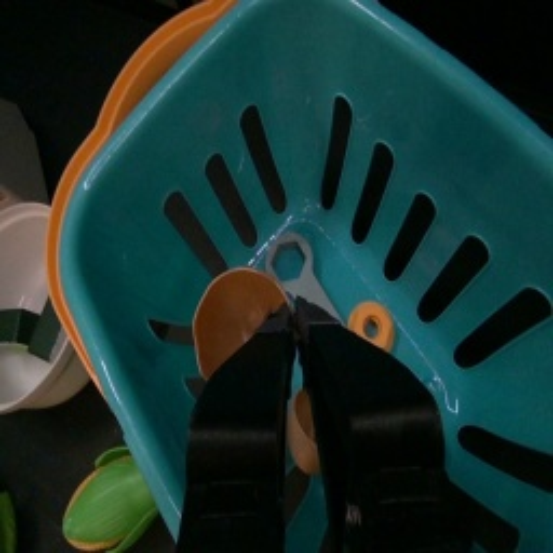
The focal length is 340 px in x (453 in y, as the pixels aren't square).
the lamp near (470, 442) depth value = not visible
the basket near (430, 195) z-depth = 19.2 centimetres
